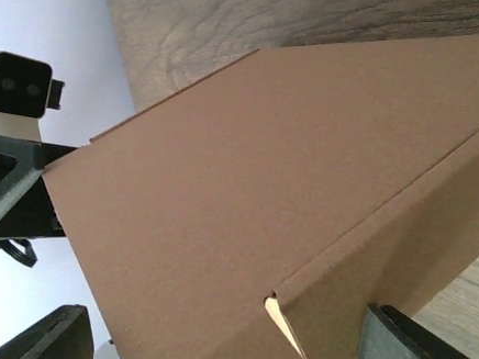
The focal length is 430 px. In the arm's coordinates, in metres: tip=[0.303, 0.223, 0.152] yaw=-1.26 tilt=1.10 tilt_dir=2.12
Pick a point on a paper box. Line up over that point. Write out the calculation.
Paper box: at (318, 182)
Spot straight below the gripper: right of the image
Offset right in the image: about -0.015 m
Offset up in the image: about 0.018 m
Image right, in the arm's axes = (cos(yaw), sin(yaw)) = (cos(-1.26), sin(-1.26)) = (0.306, -0.952)
Image up, in the arm's axes = (-sin(yaw), cos(yaw)) = (0.952, 0.306)
Move = offset right * image right + offset up * image up = -0.015 * (0.306, -0.952) + 0.018 * (0.952, 0.306) = (0.013, 0.020) m
New position = tip + move = (0.303, 0.223) + (0.013, 0.020) = (0.316, 0.243) m
Length of the move = sqrt(0.013^2 + 0.020^2) = 0.024 m
Lined up before moving (within 0.02 m)? 0.024 >= 0.02, so no
